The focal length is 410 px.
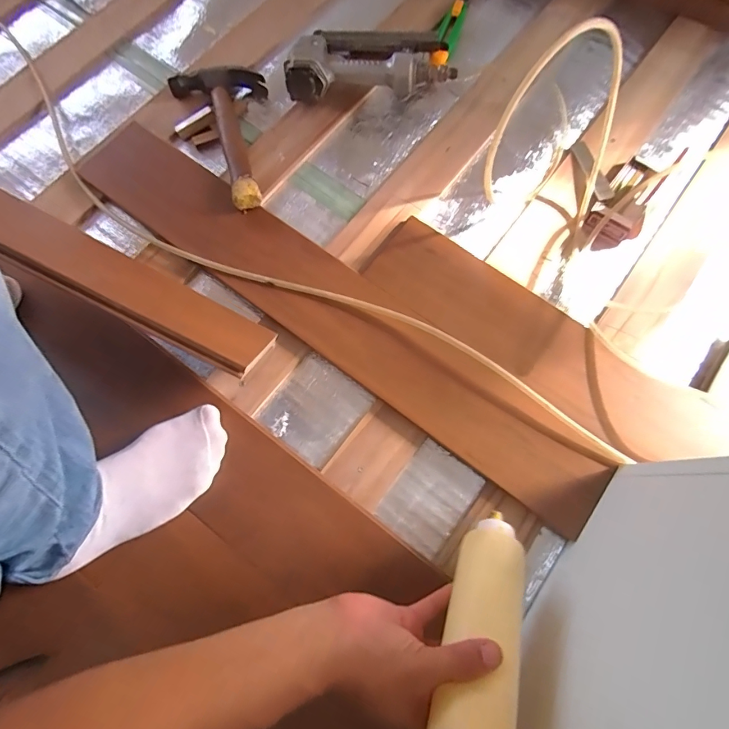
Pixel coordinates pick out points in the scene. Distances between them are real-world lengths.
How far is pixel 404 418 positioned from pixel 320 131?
473 millimetres

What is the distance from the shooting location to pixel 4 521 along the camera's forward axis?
1.048 ft

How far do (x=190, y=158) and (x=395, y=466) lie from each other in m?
0.548

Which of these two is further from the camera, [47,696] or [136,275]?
[136,275]

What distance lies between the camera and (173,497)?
0.469 m

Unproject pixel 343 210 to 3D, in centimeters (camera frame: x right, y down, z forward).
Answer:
(-3.0, -23.0, 61.9)

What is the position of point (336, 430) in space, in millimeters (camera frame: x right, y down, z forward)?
(-36, 86, 530)

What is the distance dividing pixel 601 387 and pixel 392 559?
34.7 cm

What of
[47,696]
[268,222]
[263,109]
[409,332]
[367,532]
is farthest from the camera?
[263,109]

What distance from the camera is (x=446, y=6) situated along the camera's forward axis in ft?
2.367

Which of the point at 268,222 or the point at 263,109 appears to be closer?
the point at 268,222

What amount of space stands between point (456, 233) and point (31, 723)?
24.61 inches

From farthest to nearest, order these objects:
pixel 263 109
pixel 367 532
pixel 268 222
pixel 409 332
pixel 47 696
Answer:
pixel 263 109
pixel 268 222
pixel 409 332
pixel 367 532
pixel 47 696

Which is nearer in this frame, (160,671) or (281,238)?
(160,671)

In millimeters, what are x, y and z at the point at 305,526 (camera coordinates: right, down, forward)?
(-69, 194, 491)

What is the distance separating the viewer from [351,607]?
330 mm

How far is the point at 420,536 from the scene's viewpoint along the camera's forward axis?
0.493 metres

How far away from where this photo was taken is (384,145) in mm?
653

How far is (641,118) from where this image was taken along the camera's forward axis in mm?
707

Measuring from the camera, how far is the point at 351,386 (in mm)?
549

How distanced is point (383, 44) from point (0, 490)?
0.760 m

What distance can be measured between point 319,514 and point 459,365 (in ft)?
0.824

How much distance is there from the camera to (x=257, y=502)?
508 mm
